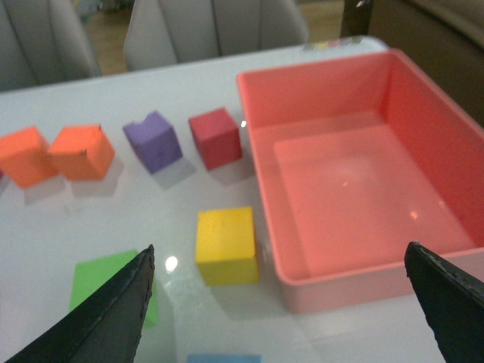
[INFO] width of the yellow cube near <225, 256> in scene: 6 cm.
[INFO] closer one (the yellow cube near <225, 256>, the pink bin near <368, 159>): The yellow cube.
